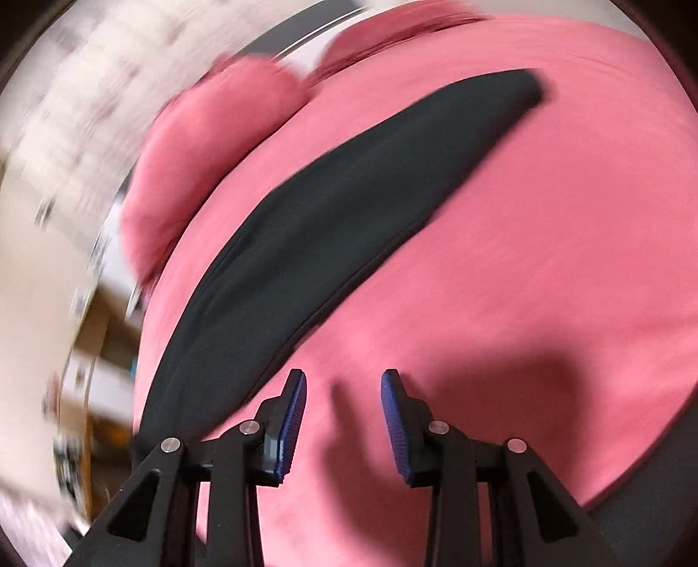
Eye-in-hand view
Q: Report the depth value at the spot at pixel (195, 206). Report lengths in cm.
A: 66.9cm
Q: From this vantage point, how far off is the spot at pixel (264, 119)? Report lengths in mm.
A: 587mm
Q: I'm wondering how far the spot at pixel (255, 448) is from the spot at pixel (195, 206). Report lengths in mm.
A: 792mm
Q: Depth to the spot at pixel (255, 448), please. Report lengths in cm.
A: 7.2cm
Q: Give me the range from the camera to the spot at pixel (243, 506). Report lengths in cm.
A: 4.6cm
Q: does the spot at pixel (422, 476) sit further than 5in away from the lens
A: no
